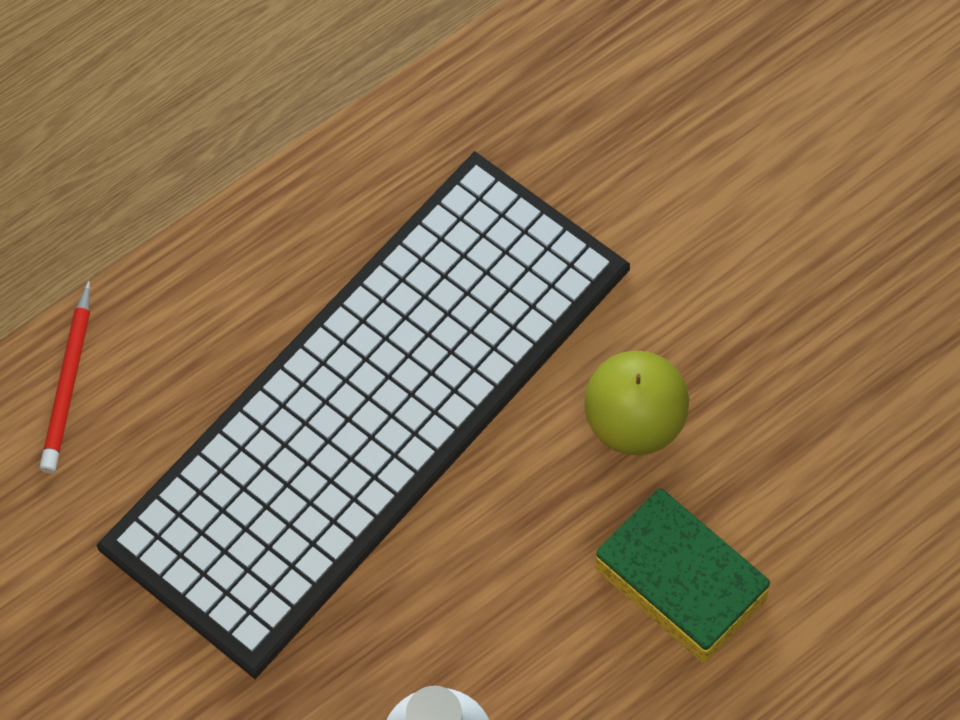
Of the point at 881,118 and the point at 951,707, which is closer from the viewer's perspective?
the point at 951,707

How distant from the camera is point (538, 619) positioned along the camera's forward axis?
1.661m

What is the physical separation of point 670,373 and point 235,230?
0.310m

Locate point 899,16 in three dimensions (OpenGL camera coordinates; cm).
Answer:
(28.1, 23.0, -183.9)

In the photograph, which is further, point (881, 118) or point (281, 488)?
point (881, 118)

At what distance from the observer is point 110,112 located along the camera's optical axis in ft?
9.063

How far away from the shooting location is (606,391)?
5.464 ft

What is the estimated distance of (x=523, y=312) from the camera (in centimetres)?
173.2

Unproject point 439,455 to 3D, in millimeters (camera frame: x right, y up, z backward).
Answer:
(-25, -59, -1694)

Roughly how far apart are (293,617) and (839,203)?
1.473 feet

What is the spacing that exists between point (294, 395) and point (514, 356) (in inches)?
5.50

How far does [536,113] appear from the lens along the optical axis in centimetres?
181.3

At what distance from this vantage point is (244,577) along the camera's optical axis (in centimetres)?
165.9

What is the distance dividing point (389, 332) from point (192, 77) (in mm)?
1106

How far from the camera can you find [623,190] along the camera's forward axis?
70.35 inches

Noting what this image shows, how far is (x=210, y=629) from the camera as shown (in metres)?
1.649
